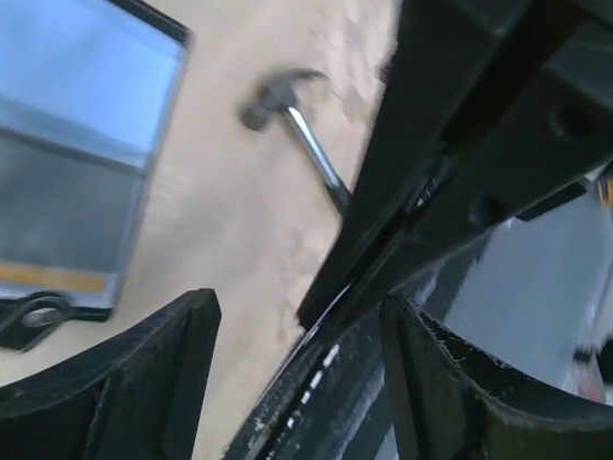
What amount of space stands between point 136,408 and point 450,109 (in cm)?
8.6

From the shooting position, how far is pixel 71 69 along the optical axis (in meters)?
0.22

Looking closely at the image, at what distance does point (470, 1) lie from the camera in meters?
0.09

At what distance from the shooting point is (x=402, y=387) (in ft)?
0.38

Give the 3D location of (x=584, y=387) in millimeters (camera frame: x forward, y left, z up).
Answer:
(782, -469, -265)

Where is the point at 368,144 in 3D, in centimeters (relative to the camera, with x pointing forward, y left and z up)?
(12.3, -1.6, 2.2)

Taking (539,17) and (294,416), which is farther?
(294,416)

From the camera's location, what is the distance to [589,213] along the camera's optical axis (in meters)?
0.78

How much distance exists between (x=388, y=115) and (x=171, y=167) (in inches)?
6.80

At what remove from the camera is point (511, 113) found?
0.09 metres

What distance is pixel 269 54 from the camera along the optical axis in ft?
0.98

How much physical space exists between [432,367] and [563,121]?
0.05 meters

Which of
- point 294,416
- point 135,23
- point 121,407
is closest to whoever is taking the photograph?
point 121,407

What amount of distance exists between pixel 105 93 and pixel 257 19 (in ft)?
0.36

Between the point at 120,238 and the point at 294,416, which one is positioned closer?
the point at 120,238

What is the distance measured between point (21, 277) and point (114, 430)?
6.45 inches

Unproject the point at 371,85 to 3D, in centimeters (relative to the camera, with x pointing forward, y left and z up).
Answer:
(37.3, -5.2, 11.4)

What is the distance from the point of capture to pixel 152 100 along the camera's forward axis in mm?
245

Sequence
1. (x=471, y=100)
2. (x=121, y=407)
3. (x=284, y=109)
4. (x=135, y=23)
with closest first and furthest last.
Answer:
(x=121, y=407)
(x=471, y=100)
(x=135, y=23)
(x=284, y=109)

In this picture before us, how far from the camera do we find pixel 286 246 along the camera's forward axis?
0.32 m

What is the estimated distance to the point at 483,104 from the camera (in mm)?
104

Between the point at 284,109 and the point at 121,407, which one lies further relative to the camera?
the point at 284,109

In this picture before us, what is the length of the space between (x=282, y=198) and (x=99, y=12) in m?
0.15
